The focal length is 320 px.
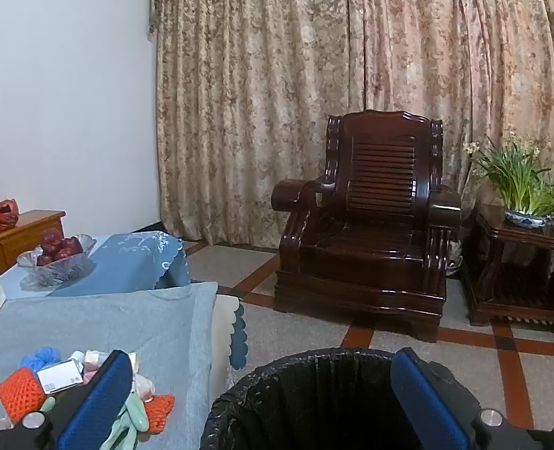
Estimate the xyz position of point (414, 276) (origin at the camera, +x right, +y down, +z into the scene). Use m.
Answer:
(0.574, 0.203, 1.242)

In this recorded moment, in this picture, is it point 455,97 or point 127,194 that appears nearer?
point 455,97

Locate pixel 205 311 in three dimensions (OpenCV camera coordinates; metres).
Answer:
(-0.134, 0.160, 0.572)

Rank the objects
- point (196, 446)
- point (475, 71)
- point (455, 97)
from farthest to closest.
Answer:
1. point (455, 97)
2. point (475, 71)
3. point (196, 446)

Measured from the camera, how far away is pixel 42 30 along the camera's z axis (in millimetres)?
1421

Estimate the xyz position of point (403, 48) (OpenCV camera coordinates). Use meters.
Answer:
(0.805, -1.135, 1.706)

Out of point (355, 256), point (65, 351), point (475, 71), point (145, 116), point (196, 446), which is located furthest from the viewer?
point (145, 116)

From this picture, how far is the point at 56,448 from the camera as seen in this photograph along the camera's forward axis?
0.05 metres

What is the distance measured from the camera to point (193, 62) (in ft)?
7.70

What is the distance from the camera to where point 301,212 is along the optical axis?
4.954 ft

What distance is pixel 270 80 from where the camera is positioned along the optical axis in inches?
85.48

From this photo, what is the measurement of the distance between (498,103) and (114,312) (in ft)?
6.95

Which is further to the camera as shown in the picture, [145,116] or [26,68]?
[145,116]

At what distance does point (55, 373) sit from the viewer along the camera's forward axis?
11.61 inches

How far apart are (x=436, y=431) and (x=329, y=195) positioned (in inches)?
72.50

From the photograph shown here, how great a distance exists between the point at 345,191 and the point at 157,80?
1.93 meters

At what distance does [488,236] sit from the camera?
4.068ft

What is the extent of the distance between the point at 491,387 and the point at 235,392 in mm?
1090

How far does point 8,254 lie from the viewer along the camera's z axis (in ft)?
3.81

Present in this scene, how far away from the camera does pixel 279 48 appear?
2.07m

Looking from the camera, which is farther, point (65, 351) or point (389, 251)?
point (389, 251)

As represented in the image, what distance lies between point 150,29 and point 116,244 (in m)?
2.33

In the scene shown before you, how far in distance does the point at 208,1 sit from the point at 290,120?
1301 millimetres
